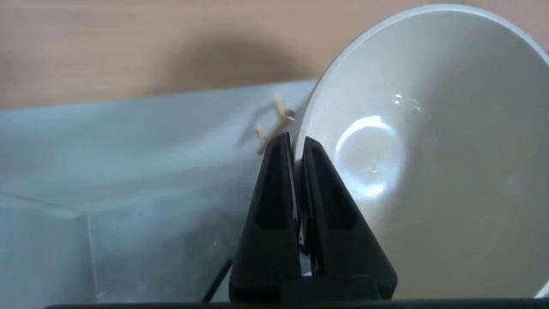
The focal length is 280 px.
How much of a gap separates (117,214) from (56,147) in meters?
0.614

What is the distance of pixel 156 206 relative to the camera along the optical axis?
856 millimetres

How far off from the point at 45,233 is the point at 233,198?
1.698ft

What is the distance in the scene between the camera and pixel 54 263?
55.0 cm

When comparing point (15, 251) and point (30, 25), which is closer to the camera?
point (30, 25)

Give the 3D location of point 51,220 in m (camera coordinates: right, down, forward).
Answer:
(-0.441, 0.123, 0.548)

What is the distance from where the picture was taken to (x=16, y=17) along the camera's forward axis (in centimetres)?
16.8

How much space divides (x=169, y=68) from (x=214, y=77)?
0.033m

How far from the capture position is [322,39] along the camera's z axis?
234 mm

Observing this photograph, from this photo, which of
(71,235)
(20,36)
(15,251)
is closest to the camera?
(20,36)

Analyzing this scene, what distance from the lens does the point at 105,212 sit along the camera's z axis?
801mm

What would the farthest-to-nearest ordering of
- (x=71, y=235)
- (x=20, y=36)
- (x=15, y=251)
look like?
(x=71, y=235)
(x=15, y=251)
(x=20, y=36)

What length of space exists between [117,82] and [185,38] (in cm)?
5.6

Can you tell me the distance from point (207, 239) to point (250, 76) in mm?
762

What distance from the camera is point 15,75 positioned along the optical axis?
16.5 cm

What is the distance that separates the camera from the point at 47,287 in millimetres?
518

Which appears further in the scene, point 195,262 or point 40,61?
point 195,262

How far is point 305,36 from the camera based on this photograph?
23.3cm

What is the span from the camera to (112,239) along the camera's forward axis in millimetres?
797

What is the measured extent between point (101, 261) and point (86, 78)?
30.64 inches

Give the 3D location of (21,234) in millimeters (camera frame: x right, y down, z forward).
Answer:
(-406, 124, 446)

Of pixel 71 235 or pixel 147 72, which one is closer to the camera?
pixel 147 72

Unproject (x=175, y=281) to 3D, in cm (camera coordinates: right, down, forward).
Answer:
(-29.4, 37.1, 83.2)
